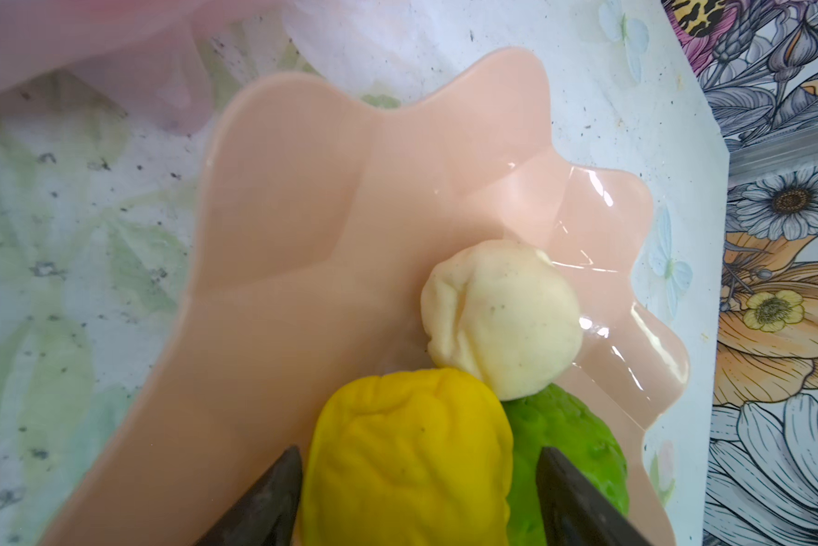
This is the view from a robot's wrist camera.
Query: Which should a helper touch first if told to work through the objects from left to right in this photo, the bumpy yellow plastic citrus near [398, 416] or the pebbled green citrus near [571, 441]?
a) the bumpy yellow plastic citrus b) the pebbled green citrus
Result: a) the bumpy yellow plastic citrus
Query: Starting your eye at the bumpy yellow plastic citrus near [398, 416] in the image and moving it to the pebbled green citrus near [571, 441], does your gaze move right or left?
a) left b) right
Result: b) right
